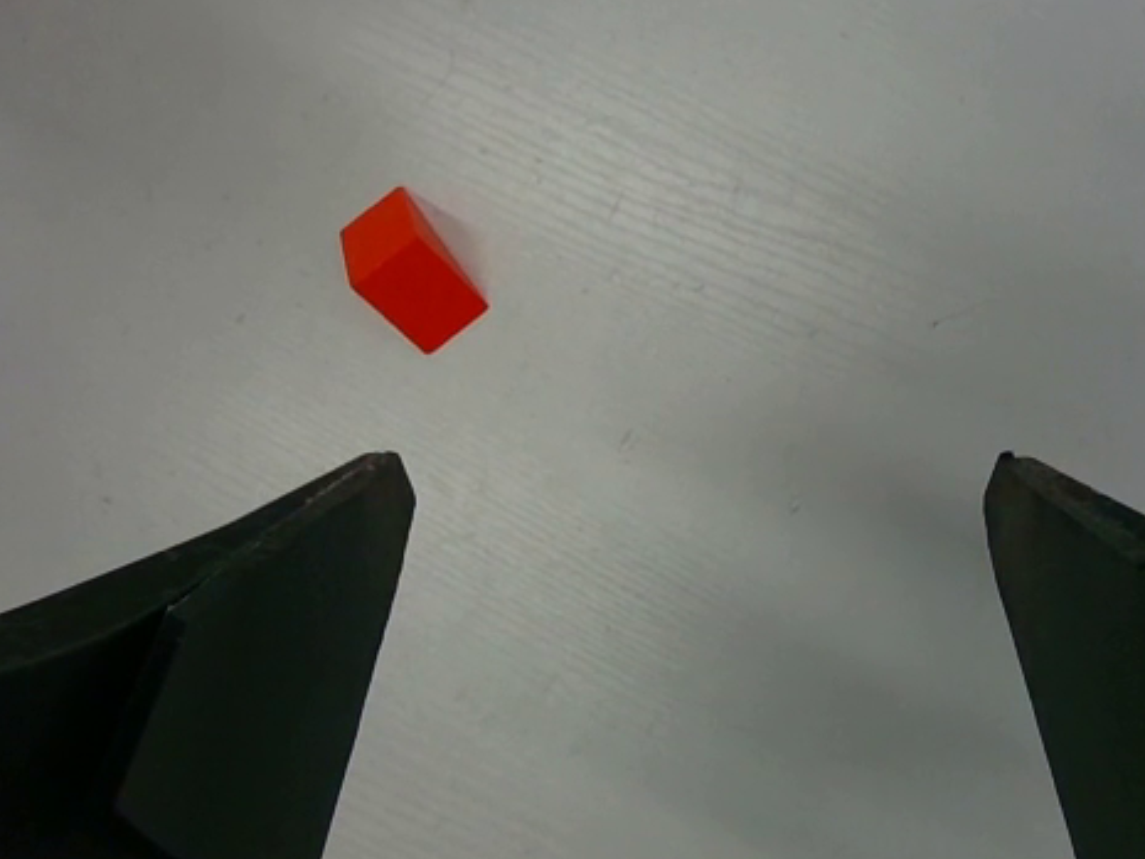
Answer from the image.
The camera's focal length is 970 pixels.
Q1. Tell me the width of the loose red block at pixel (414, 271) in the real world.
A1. 0.027 m

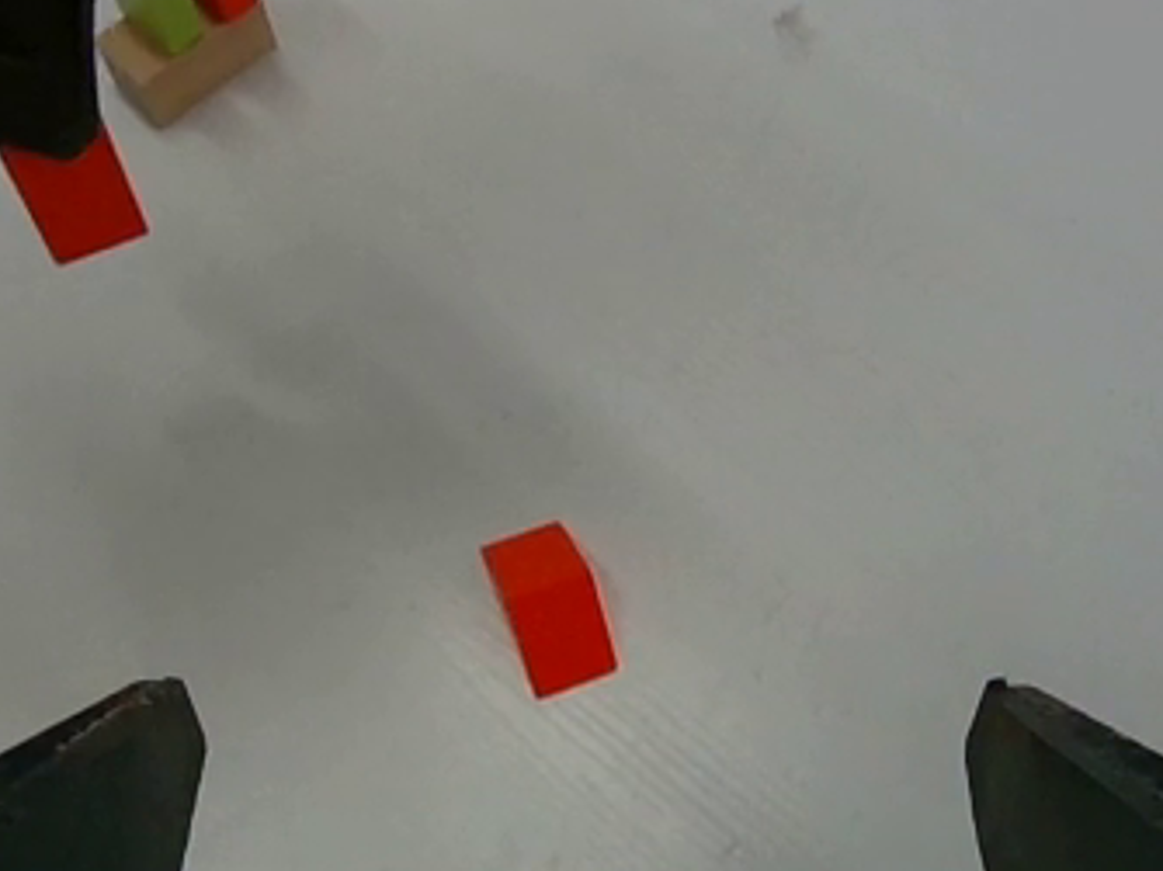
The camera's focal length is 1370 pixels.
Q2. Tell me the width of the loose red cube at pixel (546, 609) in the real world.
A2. 0.026 m

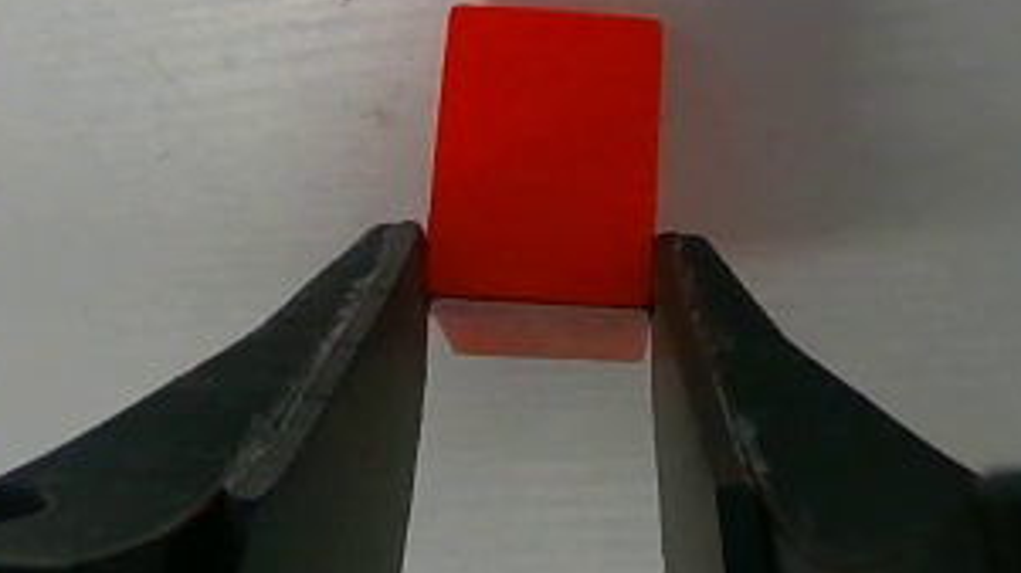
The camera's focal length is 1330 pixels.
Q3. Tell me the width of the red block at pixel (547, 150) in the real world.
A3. 0.025 m

